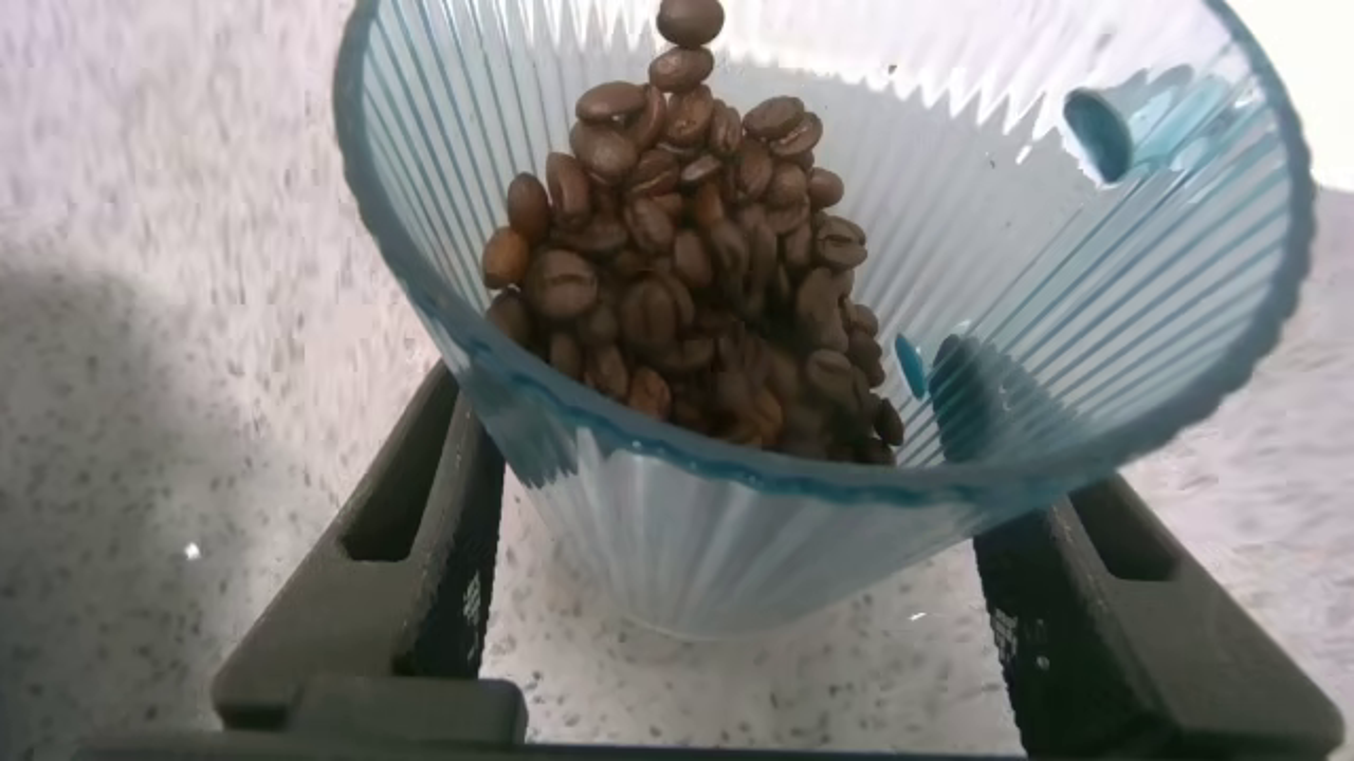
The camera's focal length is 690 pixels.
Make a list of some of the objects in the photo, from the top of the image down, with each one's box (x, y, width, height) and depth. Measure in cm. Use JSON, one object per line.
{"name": "brown coffee bean", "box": [647, 47, 68, 46], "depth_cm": 11.7}
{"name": "brown coffee bean", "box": [575, 80, 70, 43], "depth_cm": 11.5}
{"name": "brown coffee bean", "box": [664, 85, 51, 63], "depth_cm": 11.5}
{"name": "brown coffee bean", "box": [624, 85, 42, 67], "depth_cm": 11.4}
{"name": "brown coffee bean", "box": [768, 112, 55, 47], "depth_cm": 12.2}
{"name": "brown coffee bean", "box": [569, 123, 70, 63], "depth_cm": 11.2}
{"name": "brown coffee bean", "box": [626, 150, 55, 47], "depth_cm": 11.3}
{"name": "brown coffee bean", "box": [546, 152, 44, 76], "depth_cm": 11.2}
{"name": "brown coffee bean", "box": [806, 167, 38, 42], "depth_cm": 12.7}
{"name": "brown coffee bean", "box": [506, 173, 44, 72], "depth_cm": 11.0}
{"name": "brown coffee bean", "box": [624, 197, 51, 59], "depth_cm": 11.0}
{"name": "brown coffee bean", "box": [482, 226, 47, 64], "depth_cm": 10.7}
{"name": "brown coffee bean", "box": [673, 230, 40, 60], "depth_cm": 11.0}
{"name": "brown coffee bean", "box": [525, 249, 74, 72], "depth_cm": 10.6}
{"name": "brown coffee bean", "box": [487, 290, 46, 57], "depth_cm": 10.5}
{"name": "brown coffee bean", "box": [626, 366, 47, 55], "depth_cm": 10.5}

